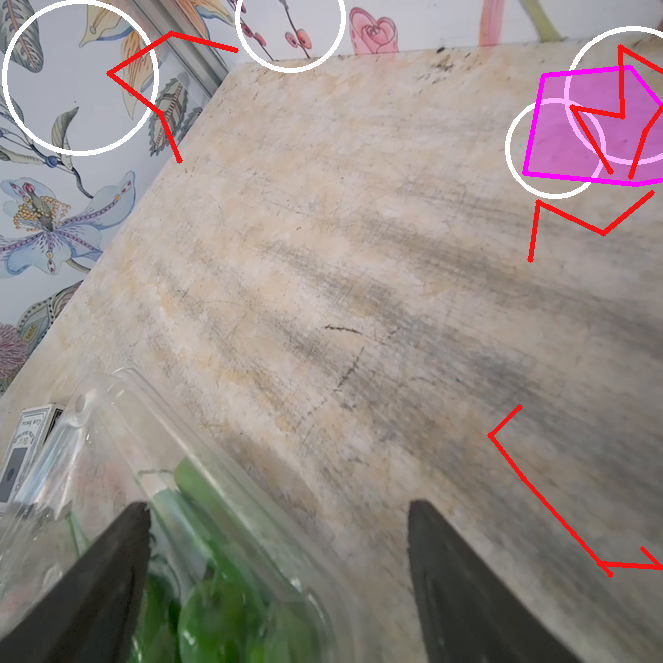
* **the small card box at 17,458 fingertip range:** 32.9cm.
